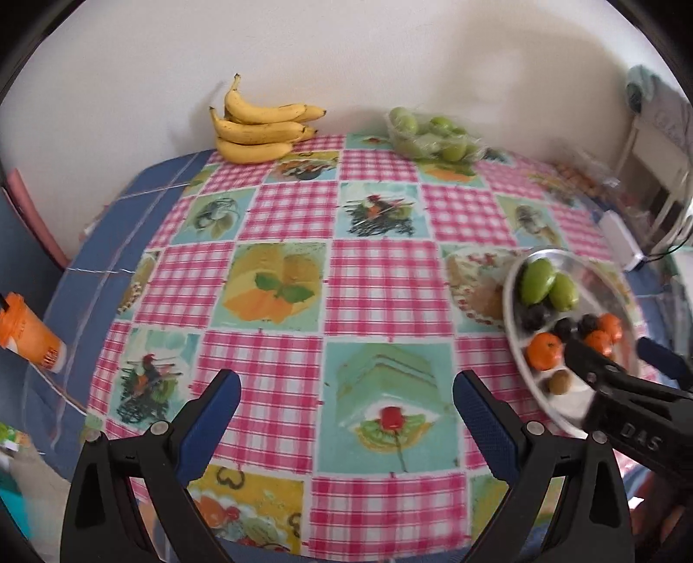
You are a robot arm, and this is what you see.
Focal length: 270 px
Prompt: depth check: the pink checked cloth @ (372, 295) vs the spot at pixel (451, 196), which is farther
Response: The spot at pixel (451, 196)

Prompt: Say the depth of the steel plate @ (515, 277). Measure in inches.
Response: 9 in

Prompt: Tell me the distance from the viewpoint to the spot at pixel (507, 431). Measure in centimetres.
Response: 6 cm

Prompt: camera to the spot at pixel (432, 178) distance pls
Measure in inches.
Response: 15 in

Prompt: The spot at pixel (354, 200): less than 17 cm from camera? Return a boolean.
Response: False

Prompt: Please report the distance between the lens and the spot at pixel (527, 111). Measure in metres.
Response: 0.38 m

